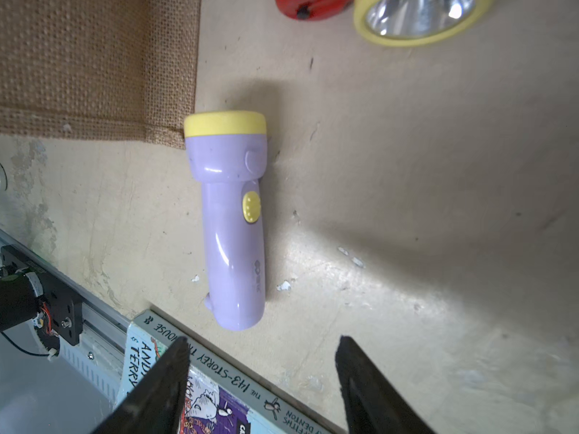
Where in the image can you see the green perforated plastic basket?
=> green perforated plastic basket not visible
How far does the point at x=122, y=107 sit from the lilac flashlight seen at x=233, y=225 (centimeters)?
=> 9.4 cm
